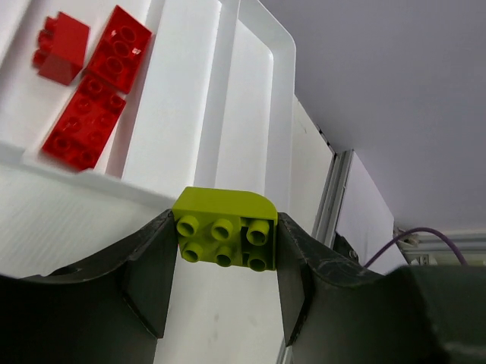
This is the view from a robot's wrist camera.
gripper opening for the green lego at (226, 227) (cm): 4.4
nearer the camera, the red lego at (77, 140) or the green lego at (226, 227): green lego
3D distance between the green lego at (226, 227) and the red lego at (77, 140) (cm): 12.5
